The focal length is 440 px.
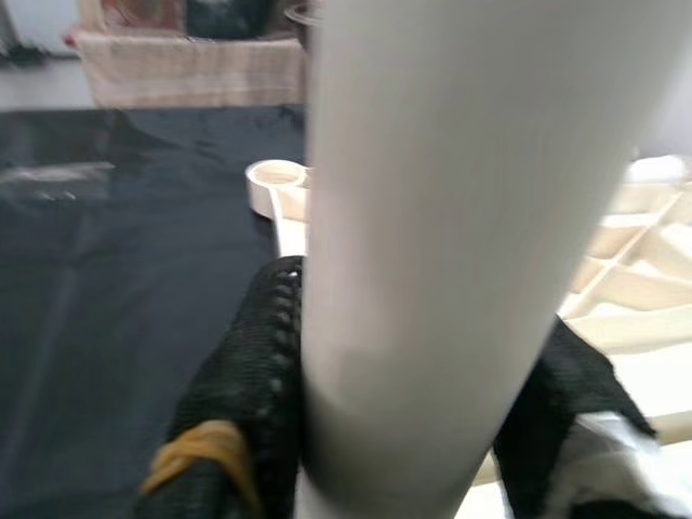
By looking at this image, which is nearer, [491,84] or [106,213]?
[491,84]

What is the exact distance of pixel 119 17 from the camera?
0.921m

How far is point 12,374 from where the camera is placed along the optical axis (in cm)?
25.8

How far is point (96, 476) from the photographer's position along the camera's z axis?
0.709ft

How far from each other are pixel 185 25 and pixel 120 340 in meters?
0.884

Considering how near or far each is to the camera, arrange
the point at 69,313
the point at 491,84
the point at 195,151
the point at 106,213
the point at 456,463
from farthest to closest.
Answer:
1. the point at 195,151
2. the point at 106,213
3. the point at 69,313
4. the point at 456,463
5. the point at 491,84

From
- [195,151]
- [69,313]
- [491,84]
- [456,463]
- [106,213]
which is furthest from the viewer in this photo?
[195,151]

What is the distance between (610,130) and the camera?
48 mm

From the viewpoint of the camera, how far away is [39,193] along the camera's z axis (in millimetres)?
412

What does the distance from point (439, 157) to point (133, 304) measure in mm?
309

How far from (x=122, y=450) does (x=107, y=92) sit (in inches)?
36.74

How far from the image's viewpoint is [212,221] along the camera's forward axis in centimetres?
39.6

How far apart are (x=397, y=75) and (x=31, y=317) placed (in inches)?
13.17

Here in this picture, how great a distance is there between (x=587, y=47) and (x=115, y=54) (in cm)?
107.7

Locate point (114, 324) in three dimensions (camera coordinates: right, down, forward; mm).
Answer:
(-158, 47, 292)

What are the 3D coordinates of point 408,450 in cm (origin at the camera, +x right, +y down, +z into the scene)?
(0.8, 2.7, 5.9)

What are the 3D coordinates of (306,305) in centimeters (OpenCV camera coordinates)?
(-0.6, 0.7, 5.8)

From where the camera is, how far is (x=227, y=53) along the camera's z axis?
3.102ft

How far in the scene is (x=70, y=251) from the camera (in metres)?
0.348

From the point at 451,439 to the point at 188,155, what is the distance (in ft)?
1.630

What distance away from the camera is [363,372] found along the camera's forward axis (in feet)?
0.178

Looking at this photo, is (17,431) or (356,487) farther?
(17,431)

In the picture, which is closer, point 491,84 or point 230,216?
point 491,84
